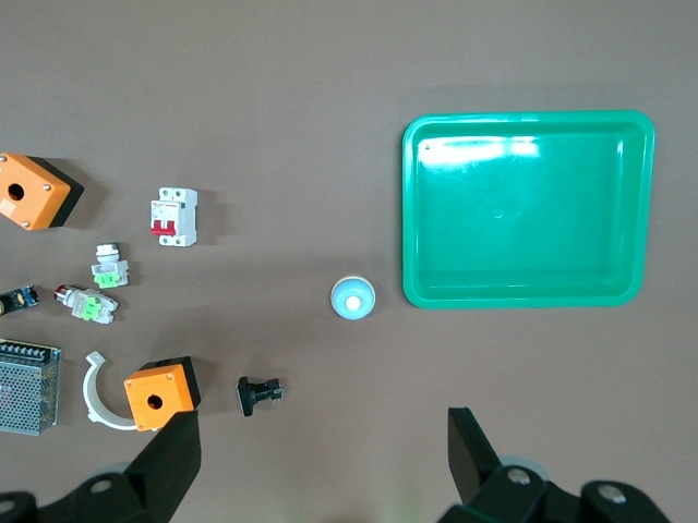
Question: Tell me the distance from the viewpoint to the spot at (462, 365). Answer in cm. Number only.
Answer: 63.8

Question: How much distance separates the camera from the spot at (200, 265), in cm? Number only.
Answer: 62.3

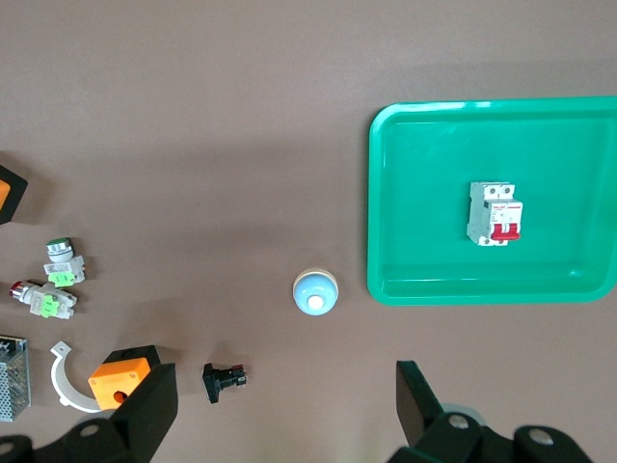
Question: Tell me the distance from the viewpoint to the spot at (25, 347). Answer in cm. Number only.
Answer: 57.9

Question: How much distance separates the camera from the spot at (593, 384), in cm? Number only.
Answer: 57.7

